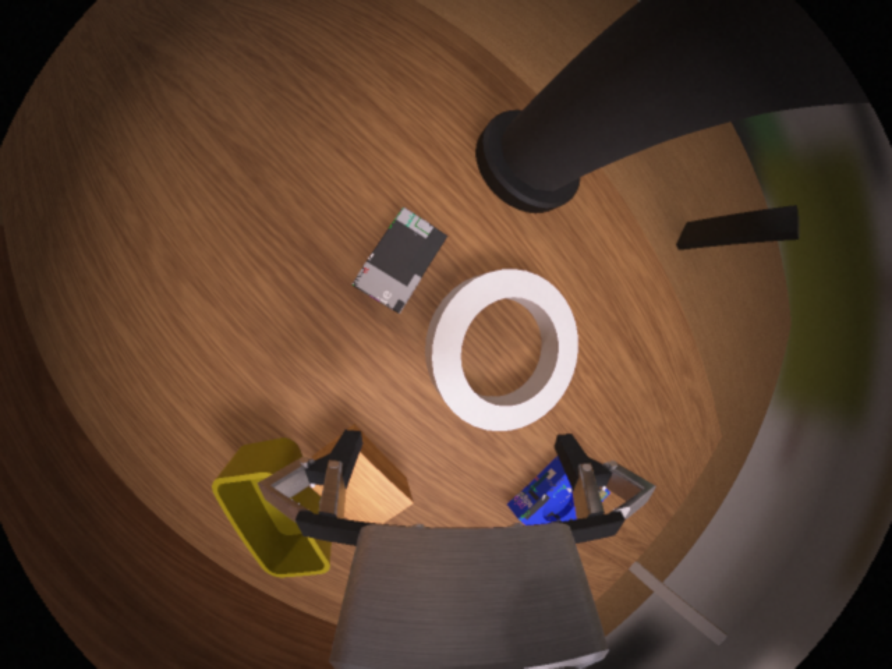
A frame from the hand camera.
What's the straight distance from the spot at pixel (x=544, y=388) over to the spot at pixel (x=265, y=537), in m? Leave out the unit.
0.24
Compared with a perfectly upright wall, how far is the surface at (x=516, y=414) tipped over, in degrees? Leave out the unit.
90
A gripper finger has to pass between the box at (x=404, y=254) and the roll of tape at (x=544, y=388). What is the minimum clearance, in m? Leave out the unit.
0.02
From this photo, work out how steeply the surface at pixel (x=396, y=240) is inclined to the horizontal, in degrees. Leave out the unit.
0
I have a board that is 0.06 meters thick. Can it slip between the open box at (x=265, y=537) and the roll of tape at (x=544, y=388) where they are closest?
yes
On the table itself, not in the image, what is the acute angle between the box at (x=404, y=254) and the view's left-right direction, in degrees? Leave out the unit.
58
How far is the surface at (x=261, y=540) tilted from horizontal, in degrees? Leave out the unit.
90
